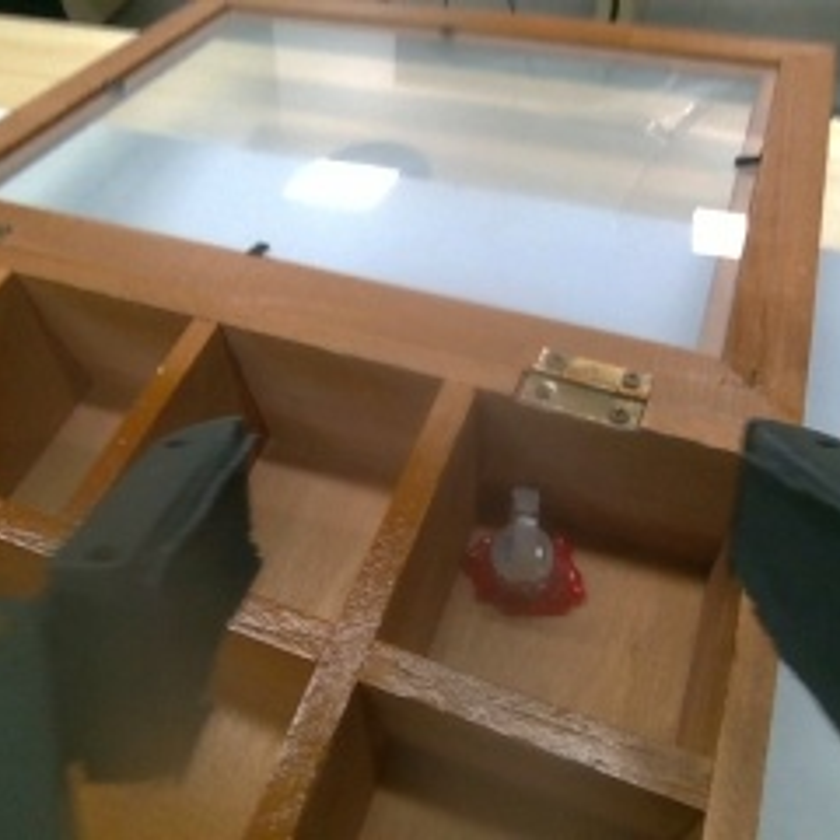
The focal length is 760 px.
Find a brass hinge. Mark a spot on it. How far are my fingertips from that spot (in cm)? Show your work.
Where the fingertips would meet: pixel (482, 463), depth ≈ 11.2 cm
Brass hinge: pixel (589, 390), depth ≈ 15.8 cm
Ahead = object depth - fingertip depth = 15.8 - 11.2 = 4.6 cm
Right of the fingertips ≈ 2.6 cm
Down from the fingertips ≈ -1.2 cm
Total distance = √(ahead² + right² + down²) = √(4.6² + 2.6² + (-1.2)²) = 5.4 cm
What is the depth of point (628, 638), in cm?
17.1
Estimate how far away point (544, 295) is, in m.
0.213
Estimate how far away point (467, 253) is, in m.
0.230
